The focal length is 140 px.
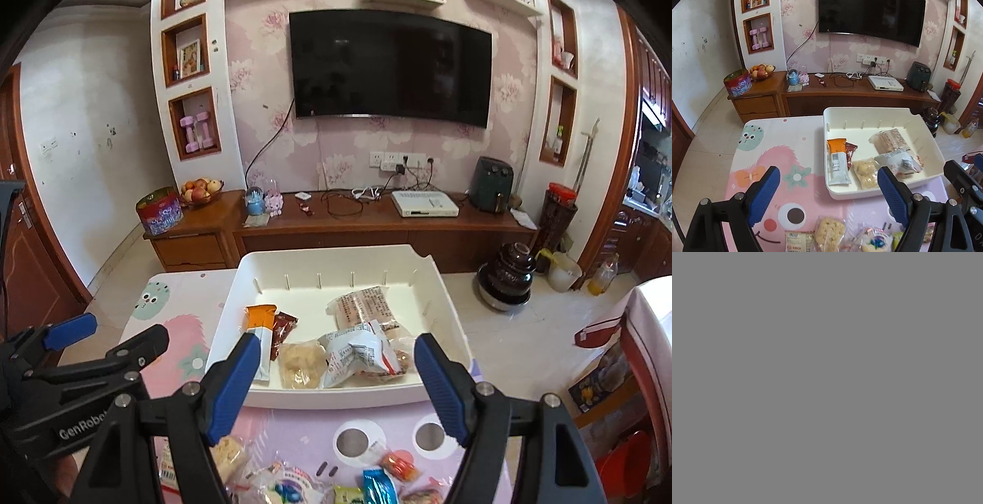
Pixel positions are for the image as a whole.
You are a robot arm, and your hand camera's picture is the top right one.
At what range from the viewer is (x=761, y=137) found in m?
0.432

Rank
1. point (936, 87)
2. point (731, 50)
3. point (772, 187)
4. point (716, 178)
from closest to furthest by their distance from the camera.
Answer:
point (772, 187) → point (716, 178) → point (936, 87) → point (731, 50)

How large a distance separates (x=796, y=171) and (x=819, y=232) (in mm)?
176

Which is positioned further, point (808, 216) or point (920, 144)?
point (920, 144)

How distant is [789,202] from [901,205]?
297 mm

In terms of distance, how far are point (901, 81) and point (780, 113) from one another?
138.3cm

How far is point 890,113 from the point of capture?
1.367 feet

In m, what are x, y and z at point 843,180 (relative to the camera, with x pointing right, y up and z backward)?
(0.040, -0.130, -0.314)

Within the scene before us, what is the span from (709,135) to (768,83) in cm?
113.0

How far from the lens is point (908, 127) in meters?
0.440

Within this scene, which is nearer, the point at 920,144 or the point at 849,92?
the point at 920,144

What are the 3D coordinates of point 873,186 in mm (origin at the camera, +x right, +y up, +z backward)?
(110, -144, -293)

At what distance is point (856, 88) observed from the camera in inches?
48.40

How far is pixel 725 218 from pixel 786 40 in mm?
1478

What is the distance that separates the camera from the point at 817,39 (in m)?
1.175

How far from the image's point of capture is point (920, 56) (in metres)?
1.233

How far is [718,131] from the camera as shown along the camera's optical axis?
134.7cm

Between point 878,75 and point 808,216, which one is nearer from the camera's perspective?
point 808,216

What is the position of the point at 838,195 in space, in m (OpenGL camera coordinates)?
(0.022, -0.136, -0.244)

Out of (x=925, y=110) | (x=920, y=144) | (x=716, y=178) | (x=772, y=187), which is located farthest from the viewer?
(x=925, y=110)

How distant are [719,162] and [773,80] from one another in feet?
3.265

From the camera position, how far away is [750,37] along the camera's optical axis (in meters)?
1.007

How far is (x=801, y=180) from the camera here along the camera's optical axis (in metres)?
0.333
